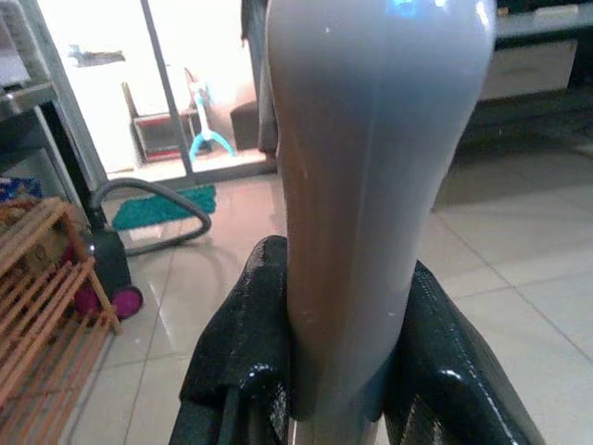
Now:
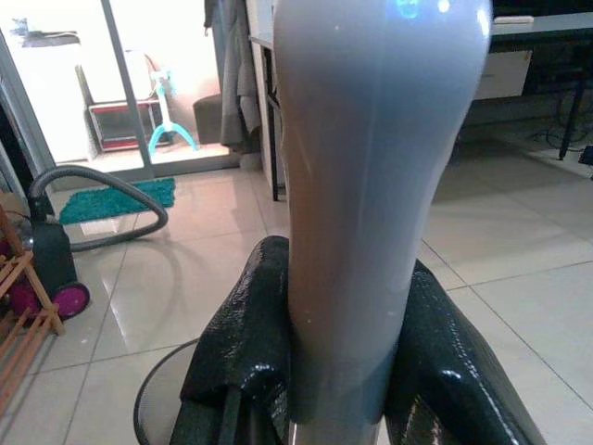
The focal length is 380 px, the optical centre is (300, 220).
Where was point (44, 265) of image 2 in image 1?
[103, 270]
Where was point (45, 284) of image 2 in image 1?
[104, 287]
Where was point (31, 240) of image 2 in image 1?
[91, 247]
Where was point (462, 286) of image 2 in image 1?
[506, 287]
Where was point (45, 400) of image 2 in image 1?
[108, 393]
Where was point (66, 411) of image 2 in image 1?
[127, 404]
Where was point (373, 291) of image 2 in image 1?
on the gripper
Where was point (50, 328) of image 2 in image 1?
[110, 328]
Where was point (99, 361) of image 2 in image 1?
[154, 359]
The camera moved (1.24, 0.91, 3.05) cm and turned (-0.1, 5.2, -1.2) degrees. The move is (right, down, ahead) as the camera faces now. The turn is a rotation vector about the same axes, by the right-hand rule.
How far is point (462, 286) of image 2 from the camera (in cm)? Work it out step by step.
Match in image 1: (506, 287)
Lens distortion: small
Corrected for the turn = (506, 287) rotated by (0.1, -5.2, 1.2) degrees = (462, 287)
Parallax in y = 287 - 286 = 1 px, too small to triangulate
Estimated depth ≈ 106.2 cm
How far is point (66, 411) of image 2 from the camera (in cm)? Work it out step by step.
Match in image 1: (127, 404)
Lens distortion: small
Corrected for the turn = (127, 404) rotated by (0.1, -5.2, 1.2) degrees = (80, 408)
Parallax in x = 80 - 66 = 14 px
Pixels from centre = 80 - 300 = -220 px
Depth = (focal length × move right - pixels from centre × move ahead) / parallax = (380 × 1.24 - (-220) × 3.05) / 14 = (471.2 - (-671)) / 14 = 1142.2 / 14 = 81.6 cm
